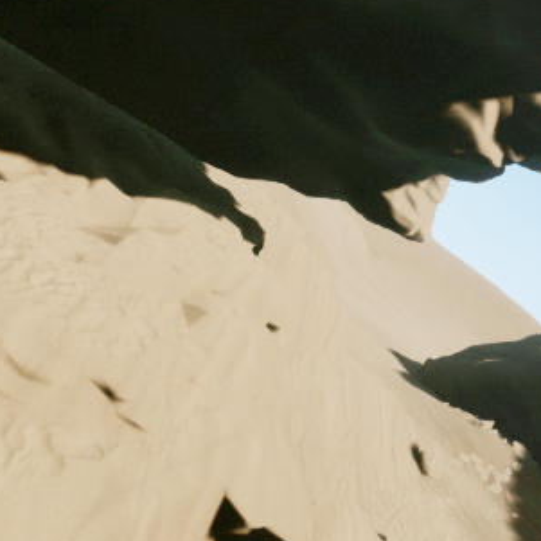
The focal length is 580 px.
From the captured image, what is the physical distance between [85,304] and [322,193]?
10.1 metres

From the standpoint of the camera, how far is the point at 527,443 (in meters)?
37.9

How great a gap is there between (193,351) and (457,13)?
6958mm

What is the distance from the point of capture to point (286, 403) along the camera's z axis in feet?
37.6

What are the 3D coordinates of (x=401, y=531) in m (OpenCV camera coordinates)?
(5.07, 9.90, 21.13)

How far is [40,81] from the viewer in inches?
549

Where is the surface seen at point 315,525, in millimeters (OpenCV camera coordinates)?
(1007, 5213, 11742)

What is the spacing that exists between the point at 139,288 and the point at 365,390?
65.0 ft

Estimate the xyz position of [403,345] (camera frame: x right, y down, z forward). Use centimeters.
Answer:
(1514, 847, 6238)

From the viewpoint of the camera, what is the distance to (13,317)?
6.53m

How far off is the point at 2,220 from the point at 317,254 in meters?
26.7

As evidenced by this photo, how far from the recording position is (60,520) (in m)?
5.19

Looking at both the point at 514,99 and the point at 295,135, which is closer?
the point at 514,99

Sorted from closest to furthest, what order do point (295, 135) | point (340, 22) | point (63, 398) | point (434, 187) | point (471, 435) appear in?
point (63, 398) → point (340, 22) → point (295, 135) → point (434, 187) → point (471, 435)

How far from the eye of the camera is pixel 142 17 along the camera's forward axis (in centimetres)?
1132

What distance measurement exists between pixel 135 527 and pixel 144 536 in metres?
0.20

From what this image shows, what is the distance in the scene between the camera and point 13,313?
6572 mm

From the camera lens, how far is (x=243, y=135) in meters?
14.4

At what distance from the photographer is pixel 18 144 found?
1146cm

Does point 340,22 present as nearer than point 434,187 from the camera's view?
Yes

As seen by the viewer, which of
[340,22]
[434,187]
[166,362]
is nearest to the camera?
[166,362]

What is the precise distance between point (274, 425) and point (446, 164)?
7.34 meters

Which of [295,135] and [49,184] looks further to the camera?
[295,135]
